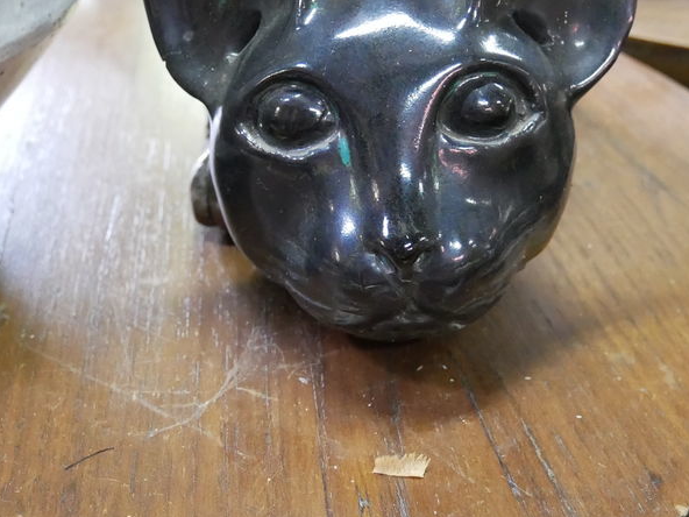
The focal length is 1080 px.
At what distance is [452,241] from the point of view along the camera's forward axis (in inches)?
13.2

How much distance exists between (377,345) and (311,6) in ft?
0.40

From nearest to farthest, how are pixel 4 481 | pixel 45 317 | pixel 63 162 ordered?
pixel 4 481
pixel 45 317
pixel 63 162

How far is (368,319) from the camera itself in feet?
1.16

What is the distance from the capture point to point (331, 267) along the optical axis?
1.12 feet

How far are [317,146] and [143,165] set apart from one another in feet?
0.68

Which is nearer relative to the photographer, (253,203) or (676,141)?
(253,203)

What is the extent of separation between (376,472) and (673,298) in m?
0.16

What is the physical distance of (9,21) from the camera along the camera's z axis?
0.37 metres

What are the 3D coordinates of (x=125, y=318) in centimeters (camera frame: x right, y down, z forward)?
(-8, 2, 41)

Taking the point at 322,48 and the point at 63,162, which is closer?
the point at 322,48

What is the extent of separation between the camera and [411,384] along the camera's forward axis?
1.22ft

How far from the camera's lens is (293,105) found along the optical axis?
1.13 ft

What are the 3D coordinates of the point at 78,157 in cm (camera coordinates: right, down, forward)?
(-13, -5, 54)

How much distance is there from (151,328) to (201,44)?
0.35 ft

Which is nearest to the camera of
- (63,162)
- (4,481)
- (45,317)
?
(4,481)

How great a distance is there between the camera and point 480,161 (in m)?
0.34

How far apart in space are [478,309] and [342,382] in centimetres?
5

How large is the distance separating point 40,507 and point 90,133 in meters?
0.29

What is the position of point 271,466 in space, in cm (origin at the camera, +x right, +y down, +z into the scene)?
(-2, 6, 33)

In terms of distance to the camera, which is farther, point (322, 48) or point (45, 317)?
point (45, 317)

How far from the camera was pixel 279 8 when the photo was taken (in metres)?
0.37

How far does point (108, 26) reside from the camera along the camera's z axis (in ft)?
2.45
